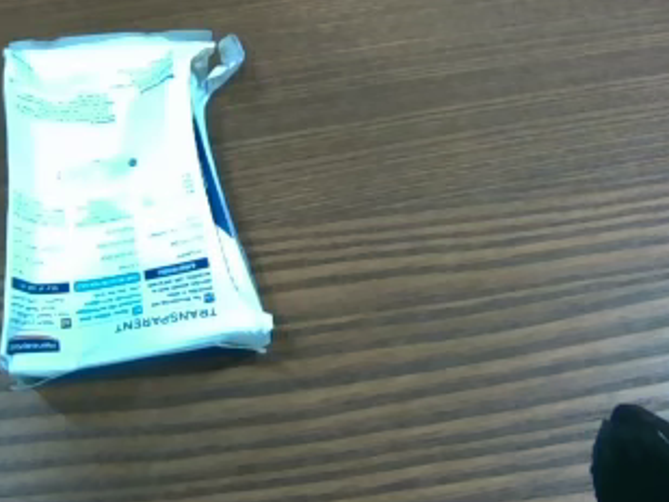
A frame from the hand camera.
Prompt: Distance of the spot at (598, 420) from the lens? Give it in cm. Tell me briefly.
Response: It's roughly 22.6 cm from the lens.

Prompt: From the camera, how far is the spot at (434, 98)? Give it in cm. Tell me briefly.
Response: It's about 27.3 cm away.

Prompt: Is the distance from the camera to the spot at (622, 189) greater than the distance to the spot at (107, 366)? Answer yes or no.
Response: yes

Prompt: What is the distance between the camera and the spot at (22, 230)? Give it in cm. Tell me briefly.
Response: Looks like 20.6 cm.

Prompt: Let me know the depth of the spot at (61, 165). Give it in cm. Tell me briefly.
Response: Approximately 21.0 cm.

